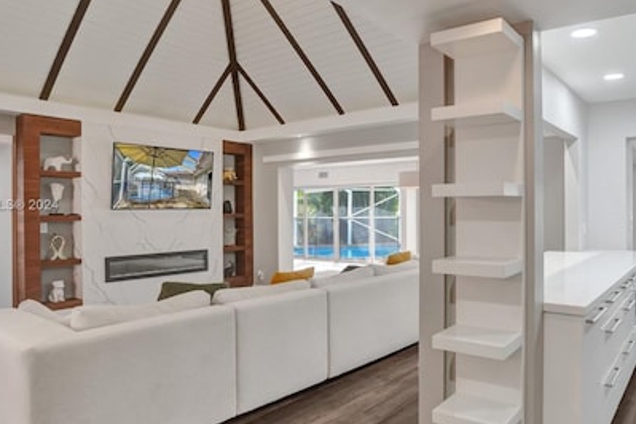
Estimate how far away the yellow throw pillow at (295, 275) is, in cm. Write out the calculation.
Endpoints: (270, 279), (314, 273)
Physical size ≈ 37.4 cm
Size in pixels = √((314 − 270)² + (279 − 273)²) = 44 px
Focal length ≈ 470 px
Distance = focal length × physical size ÷ size in pixels = 470 × 37.4 ÷ 44 = 399.5 cm
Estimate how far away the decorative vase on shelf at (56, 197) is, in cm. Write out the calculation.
Endpoints: (56, 182), (57, 212)
Physical size ≈ 35.0 cm
Size in pixels = √((57 − 56)² + (212 − 182)²) = 30 px
Distance = focal length × physical size ÷ size in pixels = 470 × 35.0 ÷ 30 = 548.3 cm
